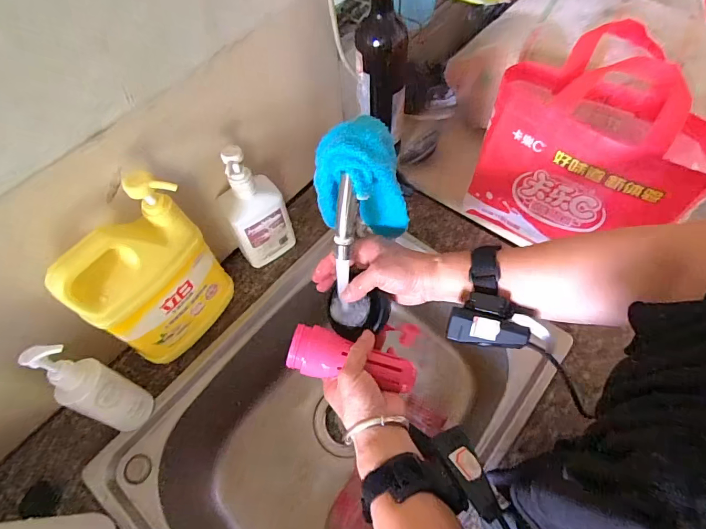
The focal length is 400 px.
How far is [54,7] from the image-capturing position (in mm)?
315

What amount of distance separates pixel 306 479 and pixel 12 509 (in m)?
0.369

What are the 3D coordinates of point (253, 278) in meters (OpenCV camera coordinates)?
(-0.148, 0.022, 0.604)

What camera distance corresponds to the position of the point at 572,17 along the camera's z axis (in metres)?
0.570

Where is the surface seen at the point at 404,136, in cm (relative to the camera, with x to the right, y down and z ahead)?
(8.7, -21.5, 67.7)

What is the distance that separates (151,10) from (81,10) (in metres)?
0.057

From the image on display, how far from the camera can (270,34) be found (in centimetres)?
47.9

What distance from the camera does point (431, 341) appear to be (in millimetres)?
721

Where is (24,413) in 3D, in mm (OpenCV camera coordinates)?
(-387, 175, 476)

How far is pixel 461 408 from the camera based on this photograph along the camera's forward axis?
2.154 ft

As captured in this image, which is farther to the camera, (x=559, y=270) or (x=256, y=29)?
(x=256, y=29)

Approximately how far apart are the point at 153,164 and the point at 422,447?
15.59 inches

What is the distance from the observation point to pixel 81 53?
33.7 cm

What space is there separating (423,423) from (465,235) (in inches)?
11.59

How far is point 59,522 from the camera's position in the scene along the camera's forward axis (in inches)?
15.29

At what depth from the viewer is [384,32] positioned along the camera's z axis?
1.711 ft

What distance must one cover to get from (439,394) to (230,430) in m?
0.352

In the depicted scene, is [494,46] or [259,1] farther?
[494,46]

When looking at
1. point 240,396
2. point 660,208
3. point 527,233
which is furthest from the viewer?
point 240,396

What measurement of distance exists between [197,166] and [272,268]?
0.608 ft

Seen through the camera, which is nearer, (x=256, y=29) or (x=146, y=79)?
(x=146, y=79)

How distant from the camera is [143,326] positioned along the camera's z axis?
44.5cm

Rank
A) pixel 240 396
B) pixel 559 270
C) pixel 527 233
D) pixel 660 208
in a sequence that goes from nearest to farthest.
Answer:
pixel 559 270 → pixel 660 208 → pixel 527 233 → pixel 240 396
